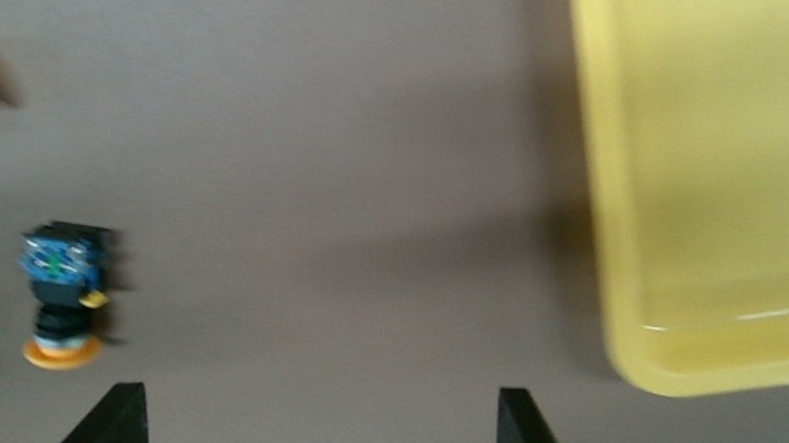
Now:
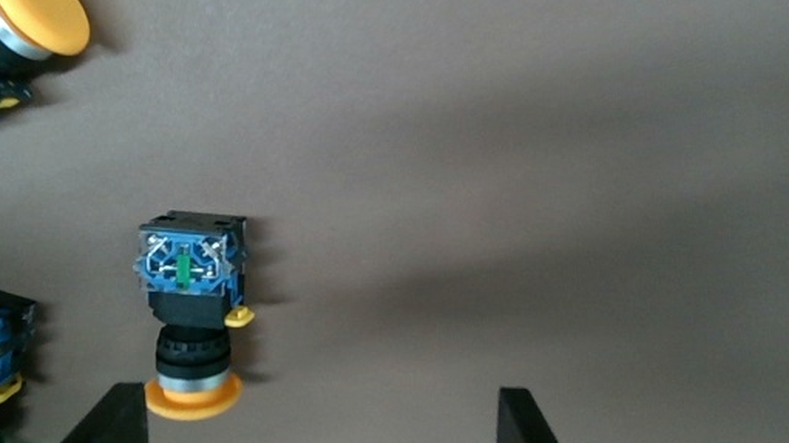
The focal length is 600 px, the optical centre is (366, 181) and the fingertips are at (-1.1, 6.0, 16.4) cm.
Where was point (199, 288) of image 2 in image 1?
[65, 279]
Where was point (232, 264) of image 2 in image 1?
[90, 264]
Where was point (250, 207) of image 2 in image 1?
[111, 221]
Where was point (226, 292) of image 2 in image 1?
[86, 283]
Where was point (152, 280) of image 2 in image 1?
[32, 271]
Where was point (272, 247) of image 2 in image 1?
[125, 251]
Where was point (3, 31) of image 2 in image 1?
out of view
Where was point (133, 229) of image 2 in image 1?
[22, 233]
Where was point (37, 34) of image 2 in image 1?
out of view
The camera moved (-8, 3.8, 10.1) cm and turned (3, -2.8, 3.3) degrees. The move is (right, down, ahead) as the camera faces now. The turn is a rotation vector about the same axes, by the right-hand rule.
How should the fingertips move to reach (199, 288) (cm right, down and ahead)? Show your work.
Match in image 1: (65, 279)
Lens distortion: small
Corrected for the turn = (65, 279) rotated by (-3, 2.8, -3.3) degrees = (105, 325)
Disparity in x = 105 − 199 = -94 px
Pixels from centre = 105 − 366 = -261 px
Depth = (focal length × move right − pixels from centre × move ahead) / disparity = (600 × (-8) − (-261) × 10.1) / (-94) = (-4800 − (-2636.1)) / (-94) = -2163.9 / (-94) = 23.0 cm
Right of the camera = (x − centre x) × depth / focal length = (199 − 366) × 23.0 / 600 = -6.4 cm
Down from the camera = (y − centre y) × depth / focal length = (288 − 181) × 23.0 / 600 = 4.1 cm
Offset = (right, down, depth) − fingertips = (-6.4, 4.1, 23.0) − (-1.1, 6.0, 16.4) = (-5.3, -1.9, 6.6) cm
Would closing now pinch that exact spot? no
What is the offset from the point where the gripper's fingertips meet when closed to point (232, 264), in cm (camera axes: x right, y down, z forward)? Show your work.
Match in image 1: (90, 264)
Lens distortion: small
Corrected for the turn = (90, 264) rotated by (-3, 2.8, -3.3) degrees = (128, 309)
Disparity in x = 128 − 232 = -104 px
Pixels from centre = 128 − 366 = -238 px
Depth = (focal length × move right − pixels from centre × move ahead) / disparity = (600 × (-8) − (-238) × 10.1) / (-104) = (-4800 − (-2403.8)) / (-104) = -2396.2 / (-104) = 23.0 cm
Right of the camera = (x − centre x) × depth / focal length = (232 − 366) × 23.0 / 600 = -5.1 cm
Down from the camera = (y − centre y) × depth / focal length = (264 − 181) × 23.0 / 600 = 3.2 cm
Offset = (right, down, depth) − fingertips = (-5.1, 3.2, 23.0) − (-1.1, 6.0, 16.4) = (-4.0, -2.8, 6.6) cm
Would closing now pinch that exact spot? no
